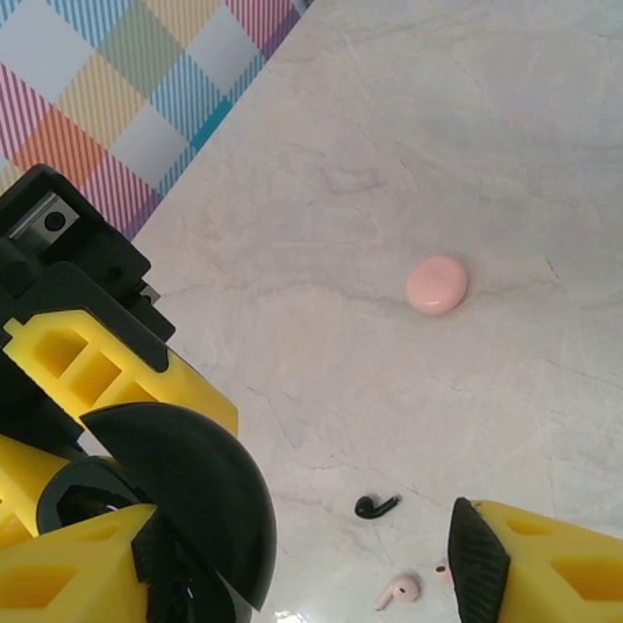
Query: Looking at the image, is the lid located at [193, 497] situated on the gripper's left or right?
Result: left
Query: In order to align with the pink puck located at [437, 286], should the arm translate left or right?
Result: right
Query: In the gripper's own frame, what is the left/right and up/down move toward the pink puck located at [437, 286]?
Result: right: 10.2 cm, down: 8.3 cm
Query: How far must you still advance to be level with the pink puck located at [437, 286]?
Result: 32.2 cm
